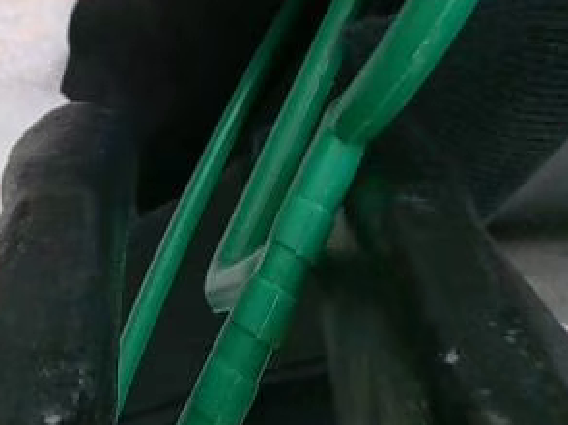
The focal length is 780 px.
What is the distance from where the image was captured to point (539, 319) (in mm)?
68

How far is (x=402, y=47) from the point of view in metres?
0.07

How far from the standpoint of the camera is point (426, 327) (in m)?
0.07

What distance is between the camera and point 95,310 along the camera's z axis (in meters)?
0.06

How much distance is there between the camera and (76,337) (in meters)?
0.06

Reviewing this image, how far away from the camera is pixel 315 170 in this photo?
82mm

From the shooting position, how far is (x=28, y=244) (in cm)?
6.4

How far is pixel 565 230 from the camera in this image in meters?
0.35
